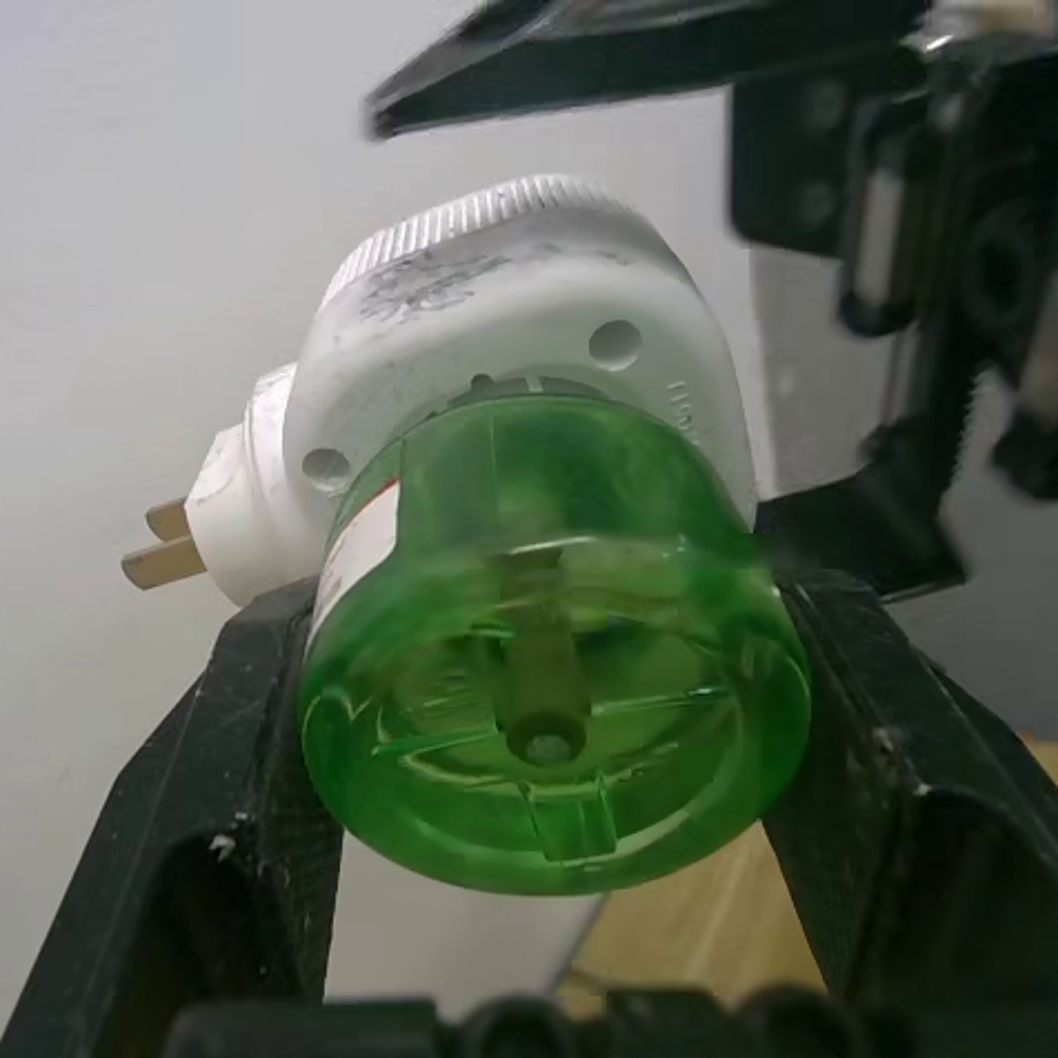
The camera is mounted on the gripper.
<question>Given a maximum jaw aperture of 27 mm, is the green liquid bottle narrow enough to be grasped between the jaws? Format: JSON</question>
<answer>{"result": false}</answer>
<question>In the photo, does the white paper label lie right or left of the green liquid bottle? Format: JSON</question>
<answer>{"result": "left"}</answer>
